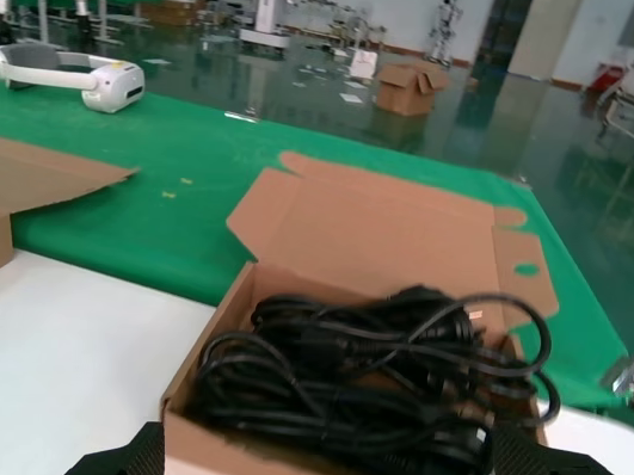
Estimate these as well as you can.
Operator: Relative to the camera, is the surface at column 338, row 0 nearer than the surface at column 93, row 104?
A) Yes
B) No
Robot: B
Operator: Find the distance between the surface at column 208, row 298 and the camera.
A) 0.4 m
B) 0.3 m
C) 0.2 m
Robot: A
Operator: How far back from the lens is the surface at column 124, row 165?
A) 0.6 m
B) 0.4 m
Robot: A
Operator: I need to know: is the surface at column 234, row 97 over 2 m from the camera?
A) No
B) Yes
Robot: B
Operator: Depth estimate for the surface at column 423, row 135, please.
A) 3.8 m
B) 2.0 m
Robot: A
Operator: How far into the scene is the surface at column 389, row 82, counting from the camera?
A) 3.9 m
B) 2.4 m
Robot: A
